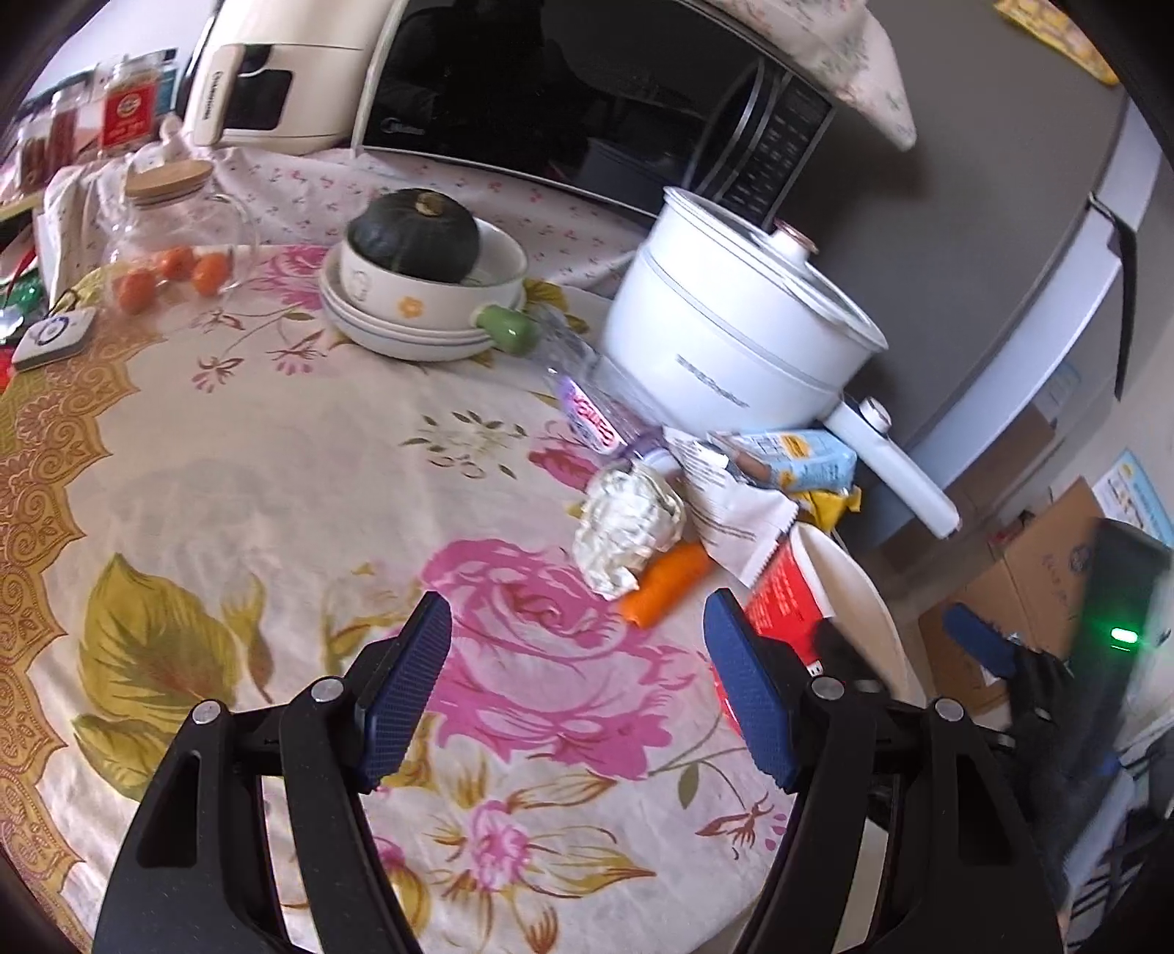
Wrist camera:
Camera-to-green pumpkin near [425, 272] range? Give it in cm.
27.9cm.
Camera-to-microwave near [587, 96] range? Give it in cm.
30.8cm.
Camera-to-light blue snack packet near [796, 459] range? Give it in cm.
31.9cm.
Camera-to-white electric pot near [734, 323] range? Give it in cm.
29.1cm.
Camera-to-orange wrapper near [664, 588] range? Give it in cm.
26.2cm.
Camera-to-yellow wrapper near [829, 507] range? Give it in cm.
32.4cm.
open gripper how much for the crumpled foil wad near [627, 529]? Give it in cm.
7.3cm.
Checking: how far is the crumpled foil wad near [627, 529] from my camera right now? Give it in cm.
24.8cm.
